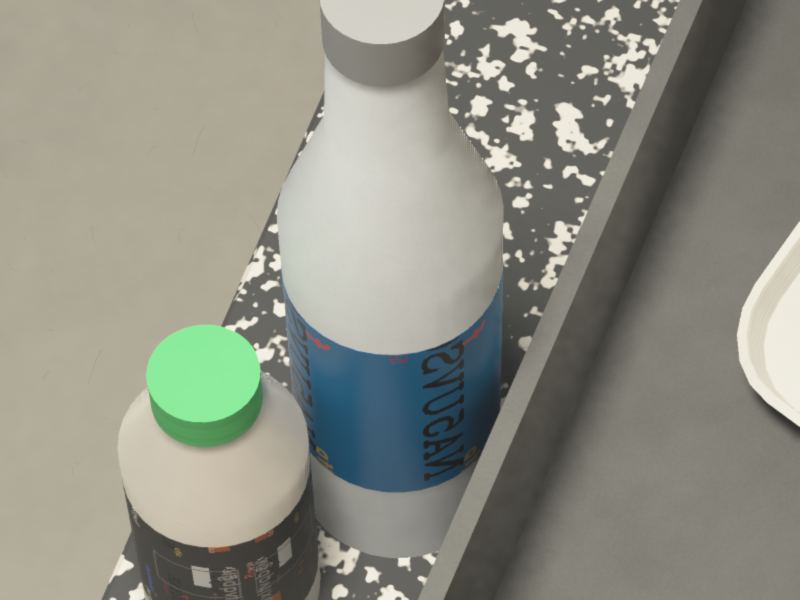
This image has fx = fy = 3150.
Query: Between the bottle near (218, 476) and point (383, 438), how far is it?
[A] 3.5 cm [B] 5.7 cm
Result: B
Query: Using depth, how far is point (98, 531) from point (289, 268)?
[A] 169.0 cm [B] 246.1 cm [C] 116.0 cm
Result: C
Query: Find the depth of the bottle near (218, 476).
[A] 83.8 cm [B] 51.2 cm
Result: A
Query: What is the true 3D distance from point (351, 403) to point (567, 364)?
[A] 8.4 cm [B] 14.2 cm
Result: A
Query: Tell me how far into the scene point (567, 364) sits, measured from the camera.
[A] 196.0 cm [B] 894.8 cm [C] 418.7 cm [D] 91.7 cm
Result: D
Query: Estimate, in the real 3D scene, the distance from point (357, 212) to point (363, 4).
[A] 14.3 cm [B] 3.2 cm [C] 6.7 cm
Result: C
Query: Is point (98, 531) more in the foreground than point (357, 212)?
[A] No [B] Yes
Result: A
